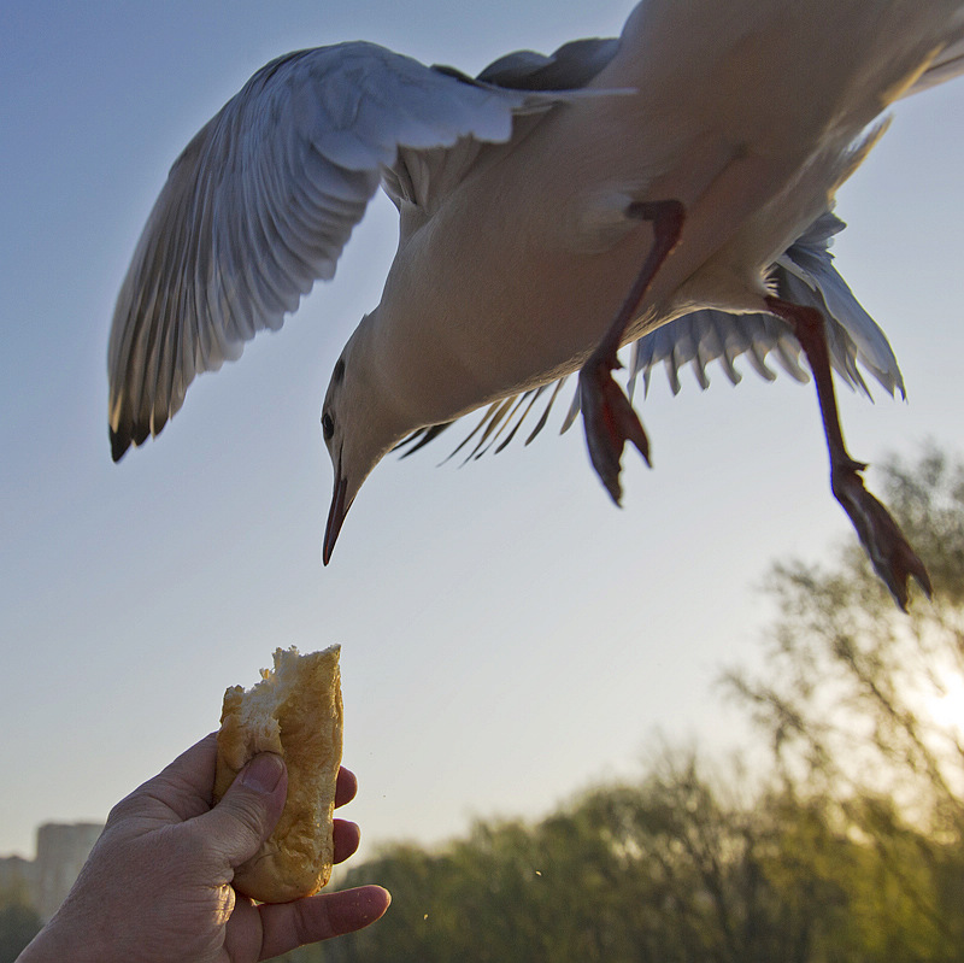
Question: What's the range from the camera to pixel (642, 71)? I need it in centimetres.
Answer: 61.7 centimetres

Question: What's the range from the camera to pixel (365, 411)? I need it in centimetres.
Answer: 77.5 centimetres

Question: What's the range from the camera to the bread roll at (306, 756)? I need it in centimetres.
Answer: 67.0 centimetres

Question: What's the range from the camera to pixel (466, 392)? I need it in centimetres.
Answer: 69.8 centimetres

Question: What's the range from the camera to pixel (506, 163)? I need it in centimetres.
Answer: 65.4 centimetres

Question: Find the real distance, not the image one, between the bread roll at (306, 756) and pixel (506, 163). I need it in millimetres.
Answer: 296 millimetres

